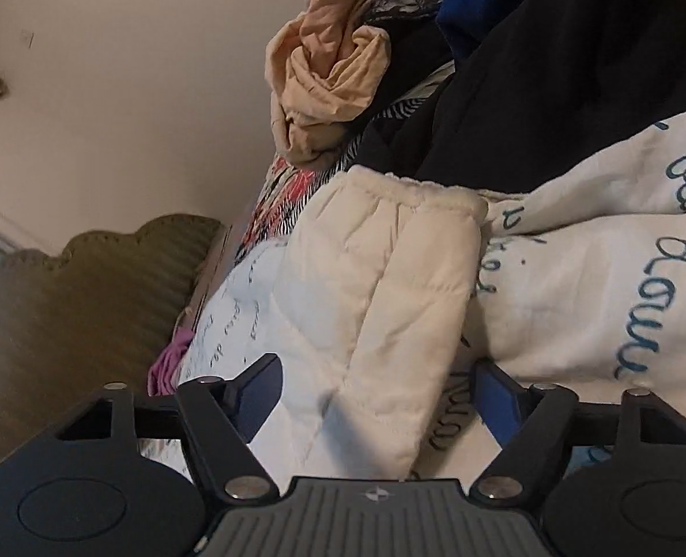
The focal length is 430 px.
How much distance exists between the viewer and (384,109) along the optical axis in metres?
0.501

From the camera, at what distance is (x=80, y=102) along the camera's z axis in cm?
167.7

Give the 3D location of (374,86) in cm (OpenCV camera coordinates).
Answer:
(3.5, -23.0, 48.0)

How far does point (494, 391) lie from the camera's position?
0.347 feet

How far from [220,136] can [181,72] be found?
0.346 m

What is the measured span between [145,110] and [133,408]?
200.7 centimetres

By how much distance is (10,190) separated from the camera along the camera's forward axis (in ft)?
4.648

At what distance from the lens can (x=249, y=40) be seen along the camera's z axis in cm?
150.1

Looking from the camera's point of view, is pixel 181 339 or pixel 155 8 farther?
pixel 155 8

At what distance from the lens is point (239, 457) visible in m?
0.068

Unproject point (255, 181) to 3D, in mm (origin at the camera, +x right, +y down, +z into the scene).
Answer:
(-411, -447, 1930)

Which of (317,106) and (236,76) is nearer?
(317,106)

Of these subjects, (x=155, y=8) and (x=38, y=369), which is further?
(x=155, y=8)

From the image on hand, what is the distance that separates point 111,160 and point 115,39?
2.021 feet

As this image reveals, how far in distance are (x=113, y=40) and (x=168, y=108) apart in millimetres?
436

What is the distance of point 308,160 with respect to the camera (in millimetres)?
626

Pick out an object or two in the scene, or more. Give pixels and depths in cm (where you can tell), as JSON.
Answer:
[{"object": "beige garment", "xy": [335, 49], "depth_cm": 52.9}, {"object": "white script-printed cover", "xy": [668, 280]}]

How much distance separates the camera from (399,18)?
1.472 feet
